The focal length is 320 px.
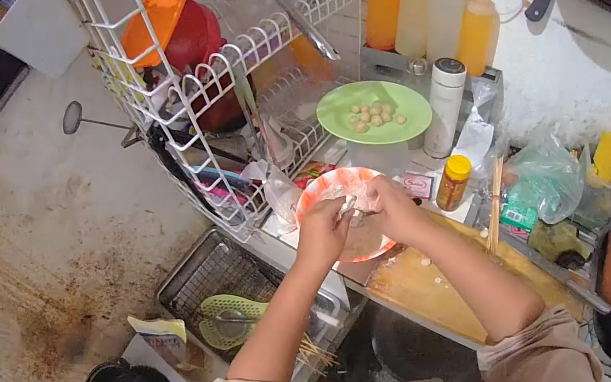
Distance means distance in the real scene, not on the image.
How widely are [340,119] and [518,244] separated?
0.405 metres

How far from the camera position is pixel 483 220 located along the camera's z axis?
0.572m

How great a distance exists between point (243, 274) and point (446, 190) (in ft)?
1.861

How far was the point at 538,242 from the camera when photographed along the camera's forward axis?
50.2 cm

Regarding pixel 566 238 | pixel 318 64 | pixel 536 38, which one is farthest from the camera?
pixel 318 64

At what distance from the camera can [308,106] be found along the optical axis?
68.8 cm

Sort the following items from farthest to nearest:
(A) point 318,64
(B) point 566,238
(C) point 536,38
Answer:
1. (A) point 318,64
2. (B) point 566,238
3. (C) point 536,38

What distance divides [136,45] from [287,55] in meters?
0.469

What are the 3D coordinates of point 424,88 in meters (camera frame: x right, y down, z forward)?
(0.224, -0.199, 0.563)

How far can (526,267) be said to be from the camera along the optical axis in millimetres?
458

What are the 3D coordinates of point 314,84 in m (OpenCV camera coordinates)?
(0.020, -0.266, 0.768)

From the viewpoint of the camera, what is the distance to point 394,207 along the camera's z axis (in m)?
0.418

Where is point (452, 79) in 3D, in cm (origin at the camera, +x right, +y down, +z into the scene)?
(26.0, -20.7, 51.3)

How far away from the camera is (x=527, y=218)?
53.8 centimetres

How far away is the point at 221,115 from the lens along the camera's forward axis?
67.7 cm

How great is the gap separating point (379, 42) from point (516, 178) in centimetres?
40.8

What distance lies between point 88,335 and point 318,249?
2.073 feet

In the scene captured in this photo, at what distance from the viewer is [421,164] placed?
0.672 m

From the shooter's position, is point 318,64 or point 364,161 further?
point 318,64

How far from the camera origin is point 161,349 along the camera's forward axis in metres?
0.591

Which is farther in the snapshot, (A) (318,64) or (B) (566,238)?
(A) (318,64)

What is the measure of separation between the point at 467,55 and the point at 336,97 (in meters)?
0.275

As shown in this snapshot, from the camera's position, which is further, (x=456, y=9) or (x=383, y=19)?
(x=383, y=19)
